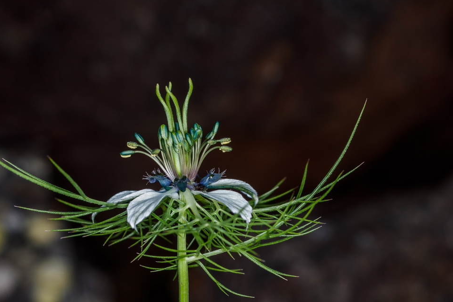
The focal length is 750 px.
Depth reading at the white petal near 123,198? about 16.4 centimeters
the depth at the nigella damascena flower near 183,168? about 18.0 centimeters
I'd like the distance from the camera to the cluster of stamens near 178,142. about 17.7 centimeters
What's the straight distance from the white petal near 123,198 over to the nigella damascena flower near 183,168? about 2.2 centimeters
